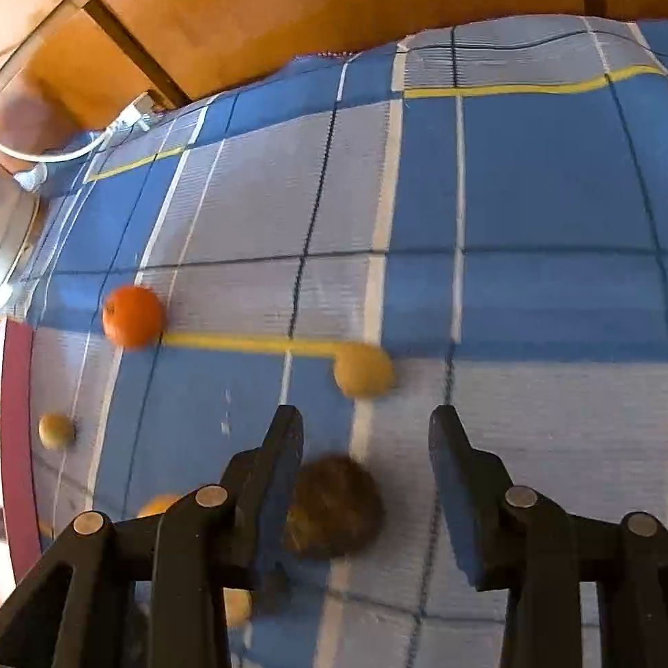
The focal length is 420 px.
[request] What would you say the width of the small tan round fruit seen at column 364, row 371 is? Don't use digits.
[reply] Twenty-five millimetres
[request] Of the small tan round fruit seen at column 364, row 371 and the dark brown fruit seen at column 337, row 513, which one is farther from the camera?
[reply] The small tan round fruit
